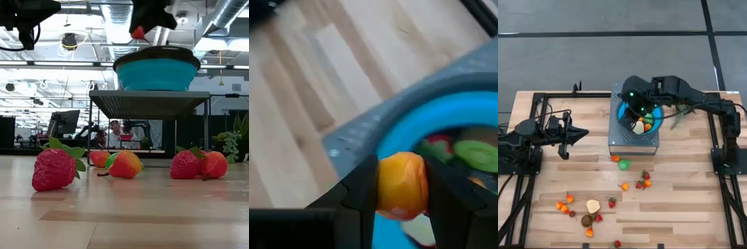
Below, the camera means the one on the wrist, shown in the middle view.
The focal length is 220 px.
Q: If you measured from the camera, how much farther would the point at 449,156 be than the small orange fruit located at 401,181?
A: Around 12.2 centimeters deeper.
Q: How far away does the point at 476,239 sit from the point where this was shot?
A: Depth: 5.6 centimeters.
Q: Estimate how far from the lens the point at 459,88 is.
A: Depth: 18.2 centimeters.
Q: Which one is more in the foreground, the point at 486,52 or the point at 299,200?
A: It's the point at 486,52.
